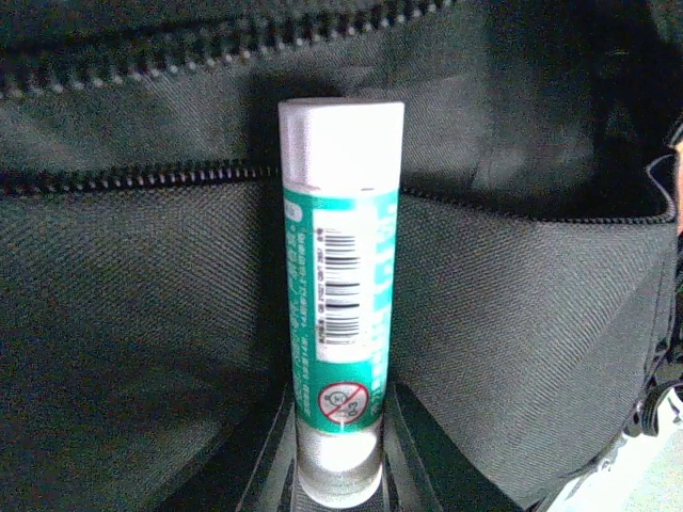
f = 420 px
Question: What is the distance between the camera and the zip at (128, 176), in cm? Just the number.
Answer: 7.1

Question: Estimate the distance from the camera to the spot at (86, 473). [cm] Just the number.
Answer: 8.9

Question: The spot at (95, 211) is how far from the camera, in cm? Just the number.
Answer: 7.0

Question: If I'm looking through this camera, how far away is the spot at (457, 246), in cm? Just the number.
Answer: 8.1

